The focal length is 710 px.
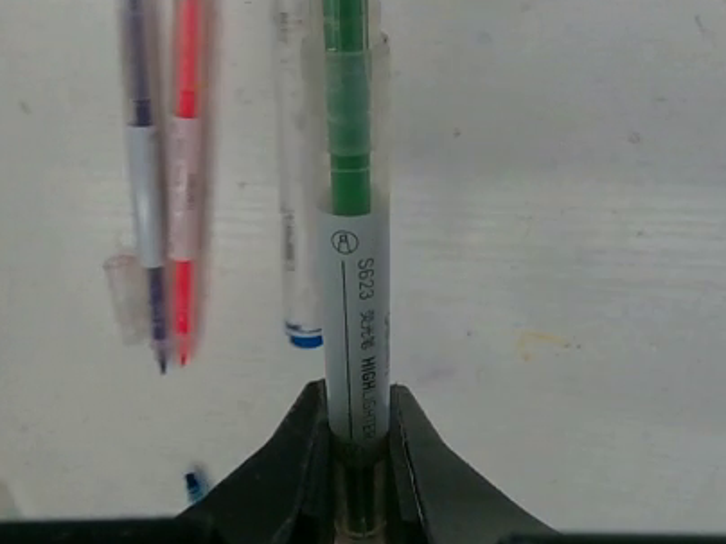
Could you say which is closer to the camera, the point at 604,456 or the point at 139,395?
the point at 604,456

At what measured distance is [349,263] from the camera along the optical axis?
0.297 ft

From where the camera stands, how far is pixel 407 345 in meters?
0.240

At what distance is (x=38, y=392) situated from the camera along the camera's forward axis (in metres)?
0.281

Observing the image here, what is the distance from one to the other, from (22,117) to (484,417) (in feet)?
0.609

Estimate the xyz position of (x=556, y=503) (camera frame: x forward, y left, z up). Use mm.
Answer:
(255, -69, -83)

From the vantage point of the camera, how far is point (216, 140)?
222 millimetres

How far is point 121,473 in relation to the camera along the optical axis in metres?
0.290

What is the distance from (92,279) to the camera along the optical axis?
253 millimetres

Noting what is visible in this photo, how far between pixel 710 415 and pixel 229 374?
16.5 cm

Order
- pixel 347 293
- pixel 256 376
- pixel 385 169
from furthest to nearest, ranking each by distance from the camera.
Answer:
pixel 256 376 → pixel 385 169 → pixel 347 293

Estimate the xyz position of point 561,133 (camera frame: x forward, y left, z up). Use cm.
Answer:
(20.2, -5.7, 4.0)

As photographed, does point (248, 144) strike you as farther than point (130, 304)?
No

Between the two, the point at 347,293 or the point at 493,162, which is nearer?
the point at 347,293

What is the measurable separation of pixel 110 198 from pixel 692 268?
0.188 m

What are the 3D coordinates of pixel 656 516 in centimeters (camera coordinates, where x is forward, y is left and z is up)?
(24.8, -10.4, -8.6)

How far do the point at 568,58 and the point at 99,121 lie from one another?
14.7 centimetres

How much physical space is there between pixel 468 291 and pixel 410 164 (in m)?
0.045

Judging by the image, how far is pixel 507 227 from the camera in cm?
21.6

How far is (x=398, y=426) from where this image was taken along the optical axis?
0.385ft

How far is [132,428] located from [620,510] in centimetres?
18.6

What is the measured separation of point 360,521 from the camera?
11.8 cm

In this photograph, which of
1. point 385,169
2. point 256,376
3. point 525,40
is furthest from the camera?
point 256,376
